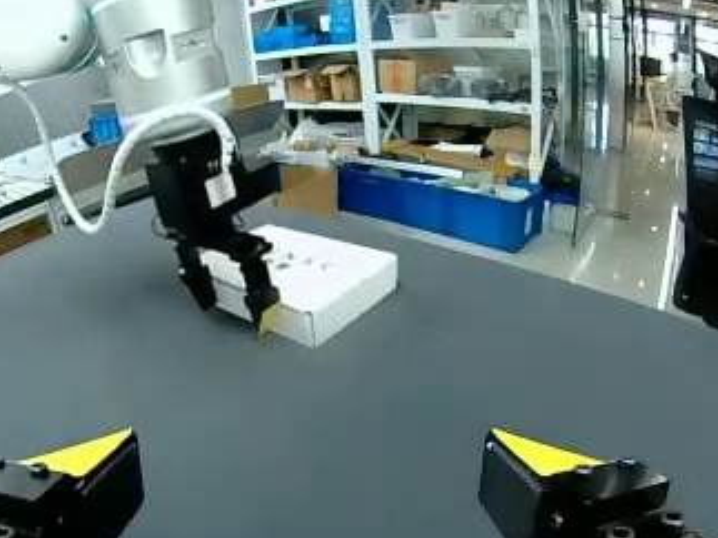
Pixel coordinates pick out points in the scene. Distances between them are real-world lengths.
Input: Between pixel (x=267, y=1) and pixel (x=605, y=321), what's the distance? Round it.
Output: About 375 cm, straight-line.
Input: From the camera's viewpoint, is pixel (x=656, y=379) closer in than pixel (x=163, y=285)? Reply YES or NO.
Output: YES.
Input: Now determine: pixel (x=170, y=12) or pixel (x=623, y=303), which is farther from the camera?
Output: pixel (x=623, y=303)
